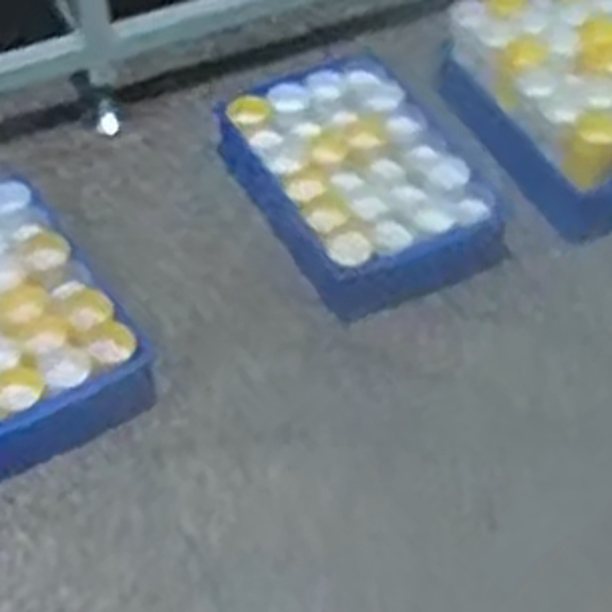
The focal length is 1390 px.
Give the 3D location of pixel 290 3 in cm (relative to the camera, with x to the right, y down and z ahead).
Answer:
(-2.2, -44.6, 203.7)

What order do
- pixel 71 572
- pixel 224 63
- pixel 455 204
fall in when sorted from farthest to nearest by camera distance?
pixel 224 63
pixel 455 204
pixel 71 572

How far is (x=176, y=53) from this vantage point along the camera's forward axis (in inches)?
80.51

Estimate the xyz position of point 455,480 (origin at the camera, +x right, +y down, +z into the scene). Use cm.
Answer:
(17.7, 20.5, 163.7)

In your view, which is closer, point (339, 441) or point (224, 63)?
point (339, 441)

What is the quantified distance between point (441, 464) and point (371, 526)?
0.120 m

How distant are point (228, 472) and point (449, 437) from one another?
27.1cm

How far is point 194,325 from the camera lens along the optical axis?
1.833 metres

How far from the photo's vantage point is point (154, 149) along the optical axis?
6.747 ft

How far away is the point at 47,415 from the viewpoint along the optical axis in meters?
1.637

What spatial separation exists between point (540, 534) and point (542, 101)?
23.80 inches

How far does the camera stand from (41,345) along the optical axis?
1.689m

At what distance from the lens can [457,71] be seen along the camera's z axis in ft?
6.372

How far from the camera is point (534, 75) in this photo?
187.9 cm

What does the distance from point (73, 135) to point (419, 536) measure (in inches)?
32.99

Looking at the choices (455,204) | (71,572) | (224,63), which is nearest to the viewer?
(71,572)

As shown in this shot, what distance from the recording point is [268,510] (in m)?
1.636

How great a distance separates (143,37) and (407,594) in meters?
0.898

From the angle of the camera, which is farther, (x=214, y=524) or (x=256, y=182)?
(x=256, y=182)

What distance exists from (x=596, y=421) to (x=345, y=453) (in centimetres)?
31.1

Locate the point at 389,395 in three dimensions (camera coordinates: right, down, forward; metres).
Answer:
(0.103, 0.111, 1.717)

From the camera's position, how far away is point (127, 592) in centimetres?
157.1

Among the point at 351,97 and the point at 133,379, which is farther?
the point at 351,97
